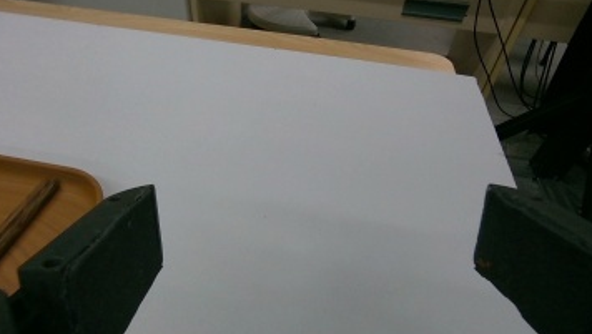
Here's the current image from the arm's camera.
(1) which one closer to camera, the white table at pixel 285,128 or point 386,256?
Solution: Point 386,256.
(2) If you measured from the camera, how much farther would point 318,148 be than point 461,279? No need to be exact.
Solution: 7 cm.
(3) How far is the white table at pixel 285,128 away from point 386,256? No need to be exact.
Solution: 12 cm.
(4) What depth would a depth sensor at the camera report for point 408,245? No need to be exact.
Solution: 20 cm.
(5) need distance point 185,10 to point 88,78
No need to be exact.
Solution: 123 cm.
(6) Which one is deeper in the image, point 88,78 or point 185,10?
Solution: Point 185,10.
